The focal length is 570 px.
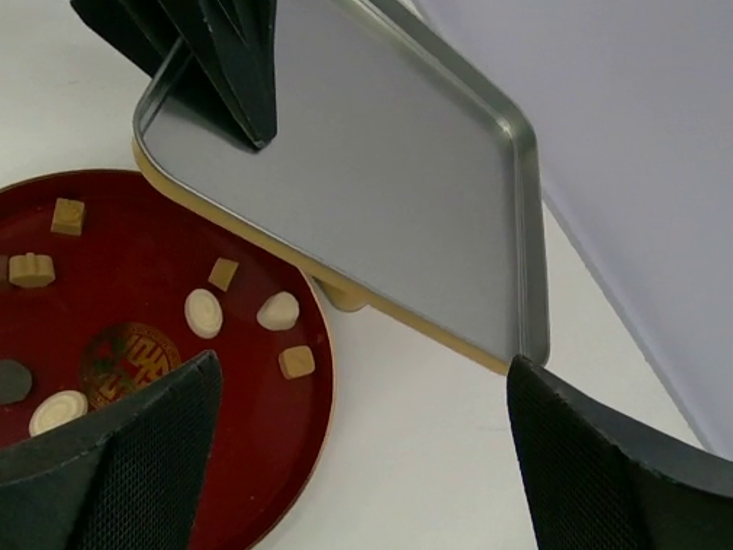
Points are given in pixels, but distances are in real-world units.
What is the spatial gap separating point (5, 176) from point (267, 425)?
0.886ft

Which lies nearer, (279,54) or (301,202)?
(301,202)

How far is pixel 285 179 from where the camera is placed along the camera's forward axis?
217mm

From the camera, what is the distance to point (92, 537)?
79mm

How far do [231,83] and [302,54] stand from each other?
0.070m

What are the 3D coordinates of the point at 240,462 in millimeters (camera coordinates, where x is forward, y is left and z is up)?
(418, 94, -140)

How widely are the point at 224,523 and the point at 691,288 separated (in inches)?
21.37

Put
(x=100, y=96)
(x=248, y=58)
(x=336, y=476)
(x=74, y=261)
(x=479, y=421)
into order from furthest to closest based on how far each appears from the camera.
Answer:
(x=479, y=421)
(x=100, y=96)
(x=336, y=476)
(x=74, y=261)
(x=248, y=58)

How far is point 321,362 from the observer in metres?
0.464

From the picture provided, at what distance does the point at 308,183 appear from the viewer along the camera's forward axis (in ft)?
0.738

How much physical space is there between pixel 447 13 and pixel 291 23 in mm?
507

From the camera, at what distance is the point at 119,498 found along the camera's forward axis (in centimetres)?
8.8

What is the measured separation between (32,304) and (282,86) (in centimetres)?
26.9

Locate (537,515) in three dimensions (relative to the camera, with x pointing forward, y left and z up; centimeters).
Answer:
(11.8, -3.6, -5.1)

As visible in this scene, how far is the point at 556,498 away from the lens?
0.346 ft

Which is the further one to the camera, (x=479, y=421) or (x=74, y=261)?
(x=479, y=421)

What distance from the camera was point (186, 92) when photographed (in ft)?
0.676

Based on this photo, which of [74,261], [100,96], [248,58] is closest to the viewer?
[248,58]

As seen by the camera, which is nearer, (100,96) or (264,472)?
(264,472)

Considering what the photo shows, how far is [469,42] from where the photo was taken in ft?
2.312

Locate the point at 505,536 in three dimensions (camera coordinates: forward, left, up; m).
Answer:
(0.496, -0.125, -0.234)

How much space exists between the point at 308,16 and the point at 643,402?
57.4 cm

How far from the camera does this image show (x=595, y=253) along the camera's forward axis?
69.4 cm
